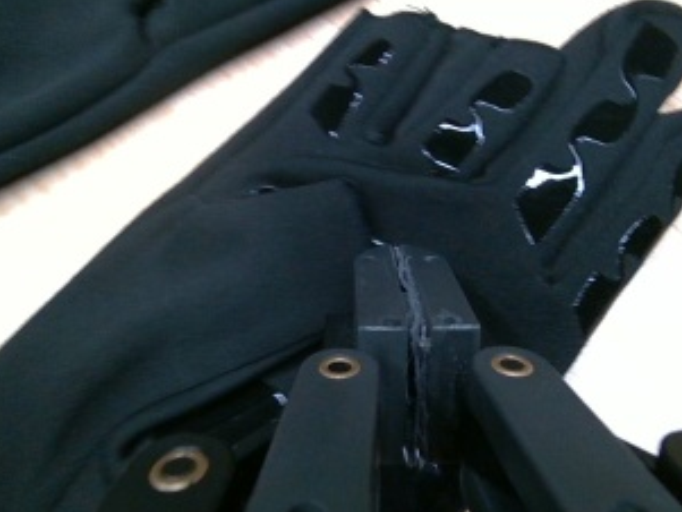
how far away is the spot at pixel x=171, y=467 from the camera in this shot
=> 56 mm.
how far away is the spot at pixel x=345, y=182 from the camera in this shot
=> 114 mm.
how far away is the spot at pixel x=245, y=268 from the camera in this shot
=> 102 mm.
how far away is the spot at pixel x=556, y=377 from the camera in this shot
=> 65 mm.
